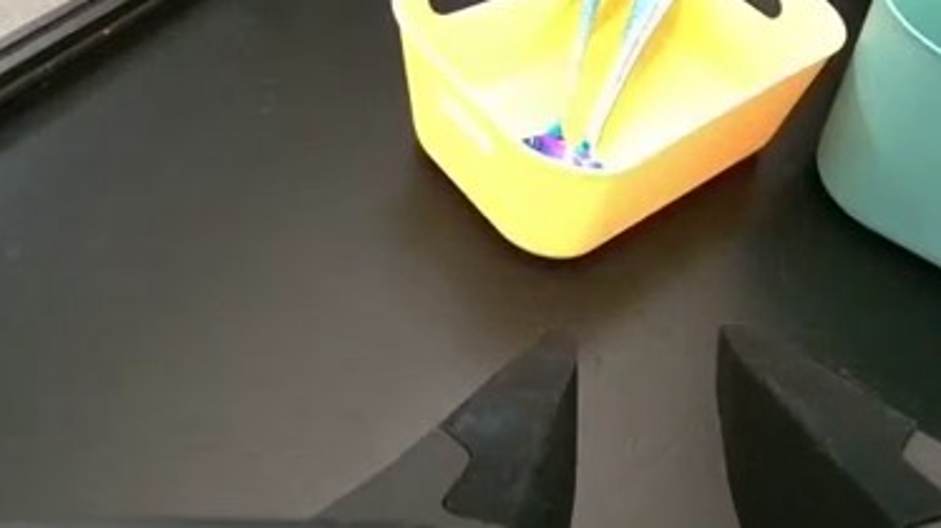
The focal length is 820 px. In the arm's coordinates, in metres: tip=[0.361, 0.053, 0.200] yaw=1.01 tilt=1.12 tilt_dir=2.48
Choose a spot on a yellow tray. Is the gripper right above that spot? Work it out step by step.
Yellow tray: at (600, 94)
Going straight down, the gripper lands: below the image
Gap right in the image ~ 0.042 m
Gap up in the image ~ 0.280 m
Image right, in the arm's axes = (cos(yaw), sin(yaw)) = (cos(1.01), sin(1.01)) = (0.532, 0.847)
Image up, in the arm's axes = (-sin(yaw), cos(yaw)) = (-0.847, 0.532)
Move = gap right * image right + gap up * image up = 0.042 * (0.532, 0.847) + 0.280 * (-0.847, 0.532) = (-0.215, 0.185) m
Goal = tip + move = (0.361, 0.053) + (-0.215, 0.185) = (0.146, 0.238) m
Distance to move = sqrt((-0.215)**2 + 0.185**2) = 0.284 m
Lined up (within 0.02 m)? 0.284 >= 0.02, so no
